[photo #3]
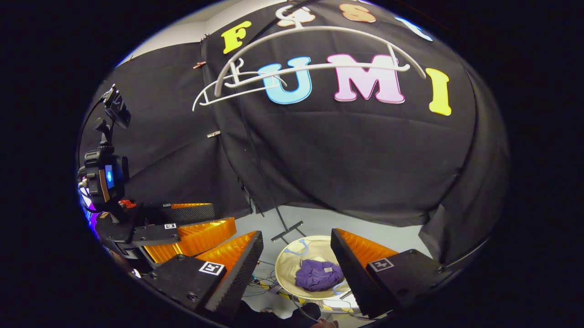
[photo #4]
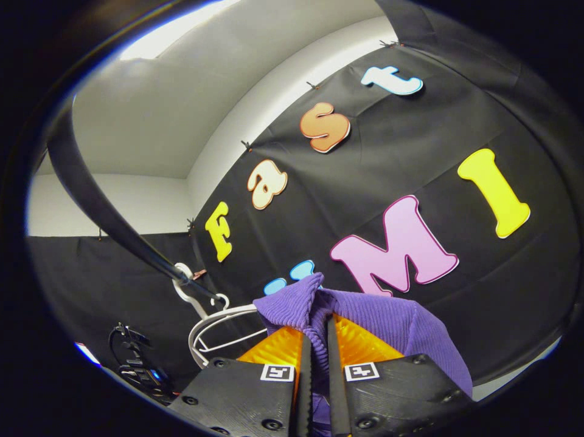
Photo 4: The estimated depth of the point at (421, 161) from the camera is 18.5 in.
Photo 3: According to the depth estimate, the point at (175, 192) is 30.8 in from the camera.
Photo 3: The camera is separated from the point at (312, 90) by 24.4 in.
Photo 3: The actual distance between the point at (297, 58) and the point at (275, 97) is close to 11.3 in.
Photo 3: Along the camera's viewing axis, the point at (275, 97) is 28.2 in out.
